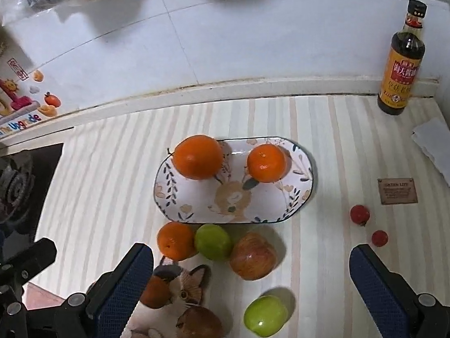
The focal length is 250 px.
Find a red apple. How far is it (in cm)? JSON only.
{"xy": [253, 255], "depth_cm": 31.9}
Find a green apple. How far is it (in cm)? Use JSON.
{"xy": [212, 241], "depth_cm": 34.7}
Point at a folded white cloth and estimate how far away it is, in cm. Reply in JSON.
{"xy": [442, 153], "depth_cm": 37.9}
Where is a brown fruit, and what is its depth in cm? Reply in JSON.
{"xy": [200, 327], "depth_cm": 28.8}
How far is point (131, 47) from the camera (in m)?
0.41
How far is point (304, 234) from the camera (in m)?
0.38
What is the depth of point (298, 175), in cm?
41.2
